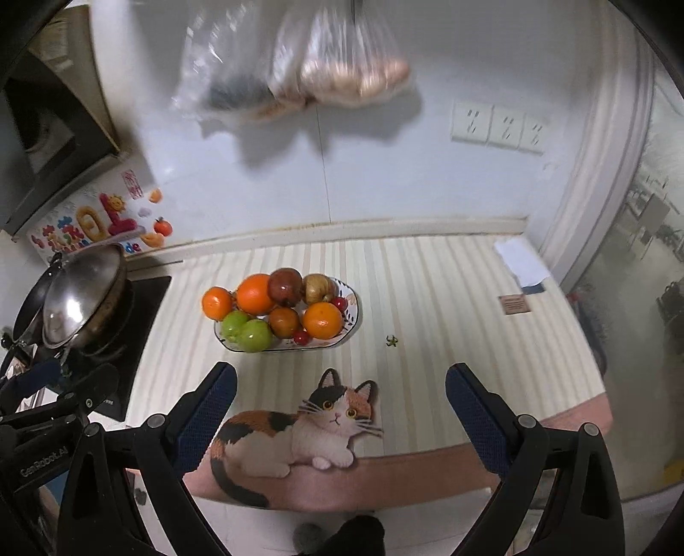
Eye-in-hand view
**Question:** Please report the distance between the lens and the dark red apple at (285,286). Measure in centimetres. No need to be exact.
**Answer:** The dark red apple at (285,286) sits about 42cm away.

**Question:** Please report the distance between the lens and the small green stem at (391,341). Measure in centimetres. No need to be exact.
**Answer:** The small green stem at (391,341) sits about 45cm away.

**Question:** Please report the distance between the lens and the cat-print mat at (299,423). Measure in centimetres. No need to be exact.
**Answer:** The cat-print mat at (299,423) sits about 37cm away.

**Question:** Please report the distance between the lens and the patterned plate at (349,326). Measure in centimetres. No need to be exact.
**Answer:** The patterned plate at (349,326) sits about 46cm away.

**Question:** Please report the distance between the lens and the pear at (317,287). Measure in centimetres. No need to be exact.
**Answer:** The pear at (317,287) sits about 46cm away.

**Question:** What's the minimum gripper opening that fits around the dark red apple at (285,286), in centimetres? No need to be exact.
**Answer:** Probably around 6cm.

